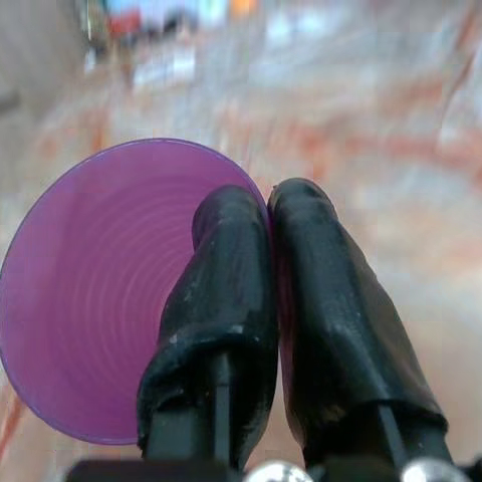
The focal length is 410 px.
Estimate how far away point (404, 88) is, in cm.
36.2
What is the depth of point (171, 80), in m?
0.586
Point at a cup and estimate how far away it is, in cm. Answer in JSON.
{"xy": [99, 291], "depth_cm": 11.2}
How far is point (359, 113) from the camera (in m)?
0.352
